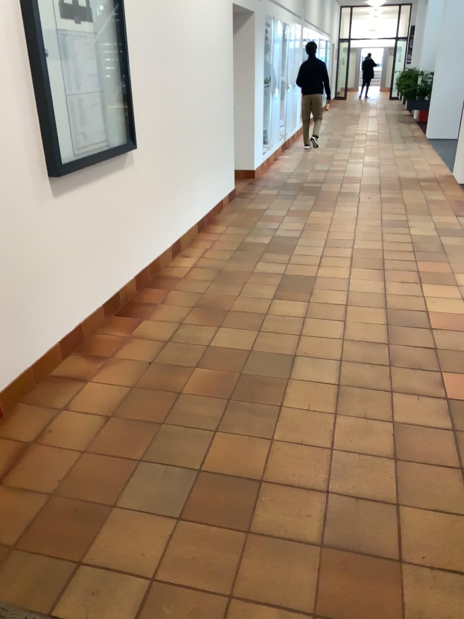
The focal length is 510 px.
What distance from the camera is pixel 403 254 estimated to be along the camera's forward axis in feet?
14.2

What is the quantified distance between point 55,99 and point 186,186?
2197 mm

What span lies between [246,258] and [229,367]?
1.72m

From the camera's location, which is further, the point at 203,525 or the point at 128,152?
the point at 128,152

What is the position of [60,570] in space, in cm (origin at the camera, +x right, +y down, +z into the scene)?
(-54, 85, 163)

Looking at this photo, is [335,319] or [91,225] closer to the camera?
[91,225]

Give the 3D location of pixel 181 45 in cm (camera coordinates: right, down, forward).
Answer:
(-41, -213, 425)

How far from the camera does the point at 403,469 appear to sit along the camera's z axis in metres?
2.03

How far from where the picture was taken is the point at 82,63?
276cm

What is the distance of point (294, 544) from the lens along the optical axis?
171 cm

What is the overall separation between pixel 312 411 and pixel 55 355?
139 centimetres

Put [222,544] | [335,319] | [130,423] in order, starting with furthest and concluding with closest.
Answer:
[335,319] → [130,423] → [222,544]

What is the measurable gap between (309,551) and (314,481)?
0.32 metres

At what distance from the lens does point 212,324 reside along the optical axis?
3.23 metres

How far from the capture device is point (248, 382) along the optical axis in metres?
2.62

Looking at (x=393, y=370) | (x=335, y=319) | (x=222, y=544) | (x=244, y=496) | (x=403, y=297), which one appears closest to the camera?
(x=222, y=544)

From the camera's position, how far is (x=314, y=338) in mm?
3035

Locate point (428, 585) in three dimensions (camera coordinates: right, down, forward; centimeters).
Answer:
(60, 86, 157)

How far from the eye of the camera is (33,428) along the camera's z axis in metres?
2.29

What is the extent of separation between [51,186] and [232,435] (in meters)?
1.52

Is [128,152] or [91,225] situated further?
[128,152]

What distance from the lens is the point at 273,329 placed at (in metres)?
3.16

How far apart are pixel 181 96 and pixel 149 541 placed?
3.68 metres
